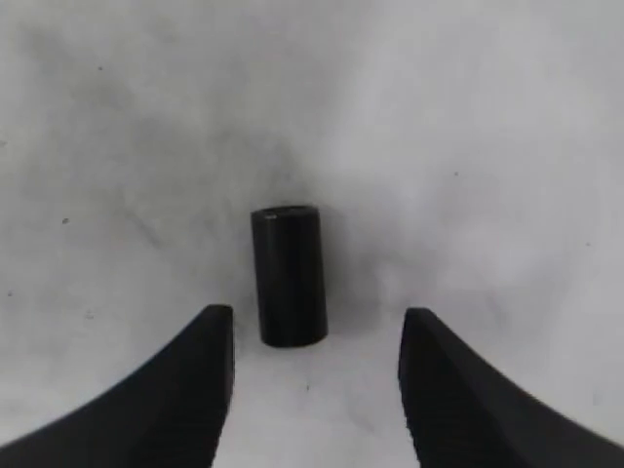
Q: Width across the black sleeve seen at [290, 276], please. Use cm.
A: 1.7 centimetres
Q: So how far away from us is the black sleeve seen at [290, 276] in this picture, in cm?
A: 11.8 centimetres
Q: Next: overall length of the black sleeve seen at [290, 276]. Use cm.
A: 3.5 centimetres
